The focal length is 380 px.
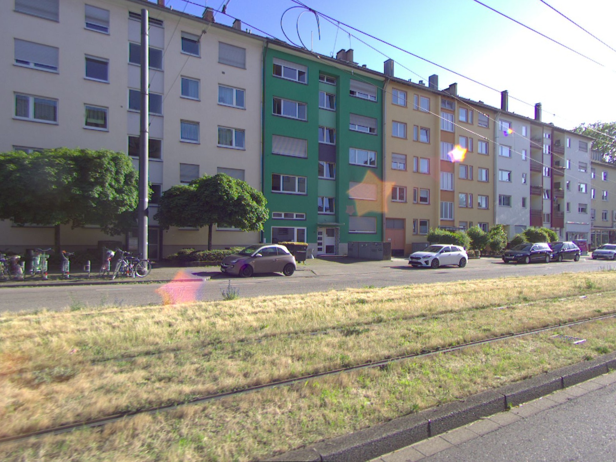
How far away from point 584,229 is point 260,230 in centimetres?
5011

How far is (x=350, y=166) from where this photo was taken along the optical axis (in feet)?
106

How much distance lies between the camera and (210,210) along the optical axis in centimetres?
2009

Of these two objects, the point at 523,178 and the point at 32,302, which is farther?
the point at 523,178

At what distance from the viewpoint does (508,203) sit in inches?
1763

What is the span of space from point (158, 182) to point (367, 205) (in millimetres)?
17390

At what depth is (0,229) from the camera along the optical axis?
64.5 feet

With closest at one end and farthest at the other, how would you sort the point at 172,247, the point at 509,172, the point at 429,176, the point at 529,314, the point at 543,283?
the point at 529,314 < the point at 543,283 < the point at 172,247 < the point at 429,176 < the point at 509,172

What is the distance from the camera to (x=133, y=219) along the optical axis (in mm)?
19461

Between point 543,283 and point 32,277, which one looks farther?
point 32,277

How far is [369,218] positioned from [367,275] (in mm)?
17271

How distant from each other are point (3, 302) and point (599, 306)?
13103mm

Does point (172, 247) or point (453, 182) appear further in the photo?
point (453, 182)

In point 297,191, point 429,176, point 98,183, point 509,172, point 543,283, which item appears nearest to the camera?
point 543,283

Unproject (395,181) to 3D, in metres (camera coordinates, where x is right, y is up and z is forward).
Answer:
(8.00, 4.36, 35.19)

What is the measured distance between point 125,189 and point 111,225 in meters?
3.20

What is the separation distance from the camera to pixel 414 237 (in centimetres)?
3643

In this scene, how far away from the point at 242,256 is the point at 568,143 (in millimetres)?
53024

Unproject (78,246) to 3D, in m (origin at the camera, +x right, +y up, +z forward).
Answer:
(-13.34, -0.89, 21.61)

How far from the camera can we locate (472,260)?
92.9ft

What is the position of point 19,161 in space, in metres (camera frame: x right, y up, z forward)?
(-11.82, 2.75, 15.19)

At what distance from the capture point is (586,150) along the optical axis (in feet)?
180

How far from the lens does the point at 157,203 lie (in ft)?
70.9
